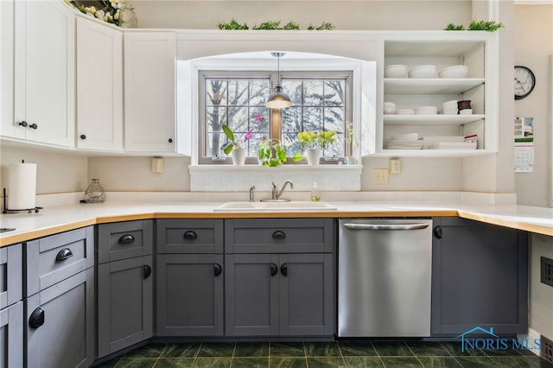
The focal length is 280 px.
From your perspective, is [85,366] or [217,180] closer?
[85,366]

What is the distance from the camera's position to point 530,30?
241 centimetres

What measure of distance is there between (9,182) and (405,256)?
2.45 metres

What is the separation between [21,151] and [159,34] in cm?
122

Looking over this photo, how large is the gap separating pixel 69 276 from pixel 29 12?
1.41 m

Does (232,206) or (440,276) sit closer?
(440,276)

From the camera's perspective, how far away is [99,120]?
6.58ft

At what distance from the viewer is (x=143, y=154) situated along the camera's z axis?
218 cm

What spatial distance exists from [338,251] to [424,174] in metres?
1.25

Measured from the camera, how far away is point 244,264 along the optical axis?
1806mm

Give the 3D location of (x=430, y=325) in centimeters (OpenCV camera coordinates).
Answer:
(101, 92, 185)

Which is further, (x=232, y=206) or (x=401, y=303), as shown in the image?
(x=232, y=206)

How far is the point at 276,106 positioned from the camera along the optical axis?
7.50 ft

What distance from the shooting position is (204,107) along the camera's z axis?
2551 mm

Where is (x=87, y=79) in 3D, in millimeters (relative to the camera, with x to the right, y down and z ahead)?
(-1295, -714, 1943)

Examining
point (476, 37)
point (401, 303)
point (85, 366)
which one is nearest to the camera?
point (85, 366)

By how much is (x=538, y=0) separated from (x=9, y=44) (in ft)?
12.3

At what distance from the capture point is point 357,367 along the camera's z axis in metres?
1.67

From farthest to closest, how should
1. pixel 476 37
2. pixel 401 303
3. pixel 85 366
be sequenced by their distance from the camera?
pixel 476 37
pixel 401 303
pixel 85 366

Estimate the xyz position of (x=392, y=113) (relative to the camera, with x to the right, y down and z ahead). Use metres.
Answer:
(0.93, -0.56, 2.26)

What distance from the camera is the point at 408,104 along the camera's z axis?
2.48 metres

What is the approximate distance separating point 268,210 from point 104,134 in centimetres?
131

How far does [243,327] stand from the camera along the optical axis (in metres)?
1.81
